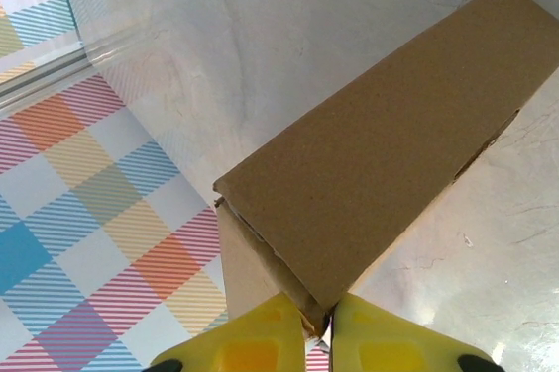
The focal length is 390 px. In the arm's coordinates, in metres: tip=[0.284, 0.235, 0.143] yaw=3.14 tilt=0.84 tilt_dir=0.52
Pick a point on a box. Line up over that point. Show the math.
Box: pixel (322, 200)
Going straight down, the gripper lands at: (549, 74)
Offset right in the image ~ -0.014 m
Offset up in the image ~ 0.017 m (measured in the arm's xy plane; from this camera angle, the point appears below the landing spot)
Image right, in the arm's axes = (cos(yaw), sin(yaw)) = (cos(3.14), sin(3.14)) = (-1.000, 0.002)
Image up, in the arm's axes = (-sin(yaw), cos(yaw)) = (-0.002, -1.000)
Move = offset right * image right + offset up * image up = -0.014 * (-1.000, 0.002) + 0.017 * (-0.002, -1.000) = (0.014, -0.017) m
Target = tip + move = (0.284, 0.235) + (0.014, -0.017) = (0.298, 0.218) m
Distance to move = sqrt(0.014**2 + (-0.017)**2) = 0.022 m
Lined up before the move (within 0.02 m)? 0.022 >= 0.02, so no
